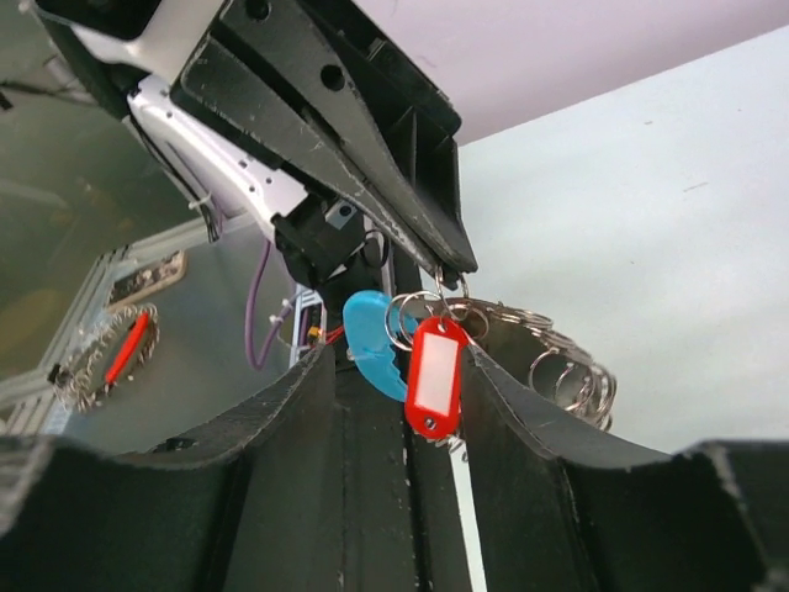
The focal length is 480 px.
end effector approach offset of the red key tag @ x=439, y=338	1.3 cm
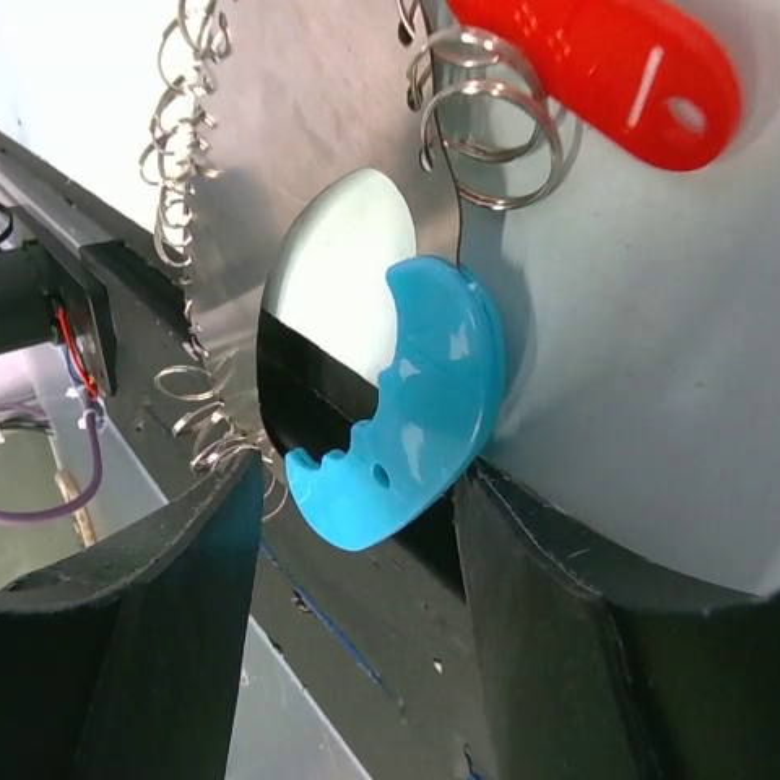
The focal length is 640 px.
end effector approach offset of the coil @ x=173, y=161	10.5 cm
